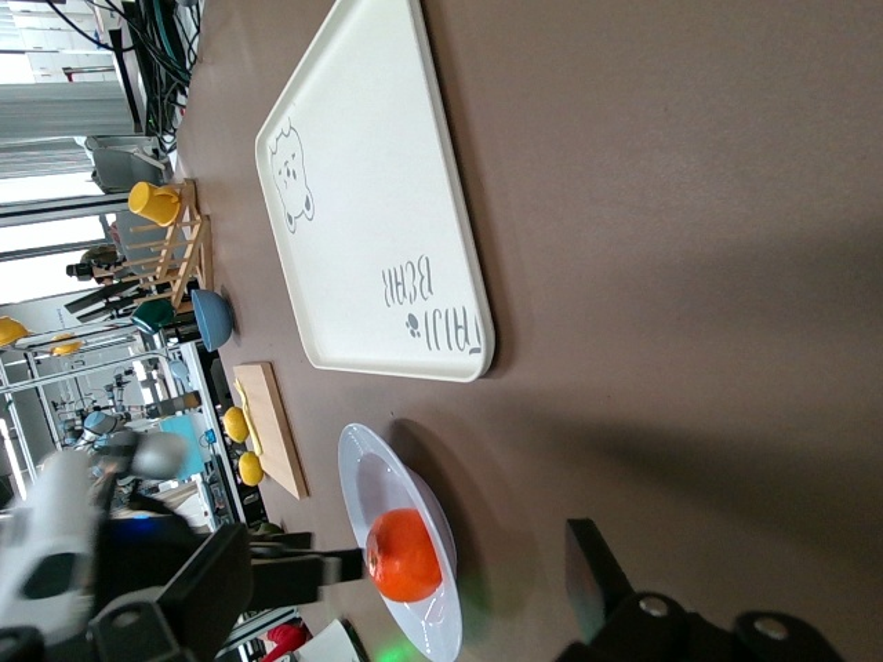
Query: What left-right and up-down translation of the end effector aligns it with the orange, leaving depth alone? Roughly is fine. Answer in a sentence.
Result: To point right at the orange, I need to shift 0.02 meters to the left and 0.15 meters down.
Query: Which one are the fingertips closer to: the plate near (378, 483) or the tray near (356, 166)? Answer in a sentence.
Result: Of the plate near (378, 483) and the tray near (356, 166), the manipulator's fingertips sit nearer to the tray.
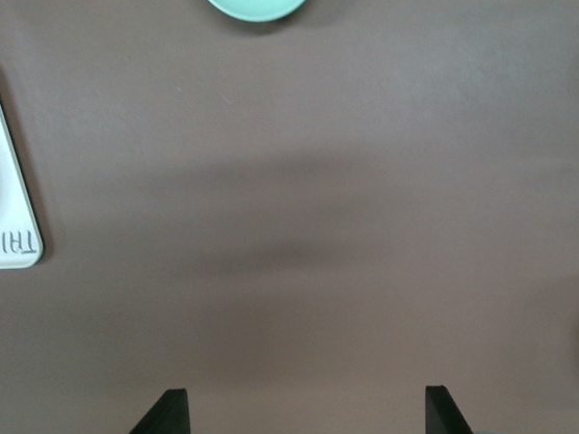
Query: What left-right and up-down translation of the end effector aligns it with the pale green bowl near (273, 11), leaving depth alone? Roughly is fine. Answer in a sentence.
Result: To point right at the pale green bowl near (273, 11), I need to shift 0.05 meters to the left and 0.27 meters up.
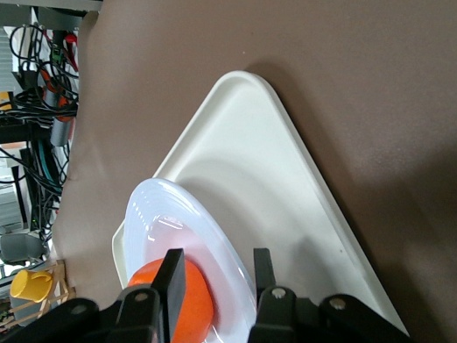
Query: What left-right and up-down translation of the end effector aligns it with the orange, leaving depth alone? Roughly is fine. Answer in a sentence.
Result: To point right at the orange, I need to shift 0.02 meters to the left and 0.06 meters down.
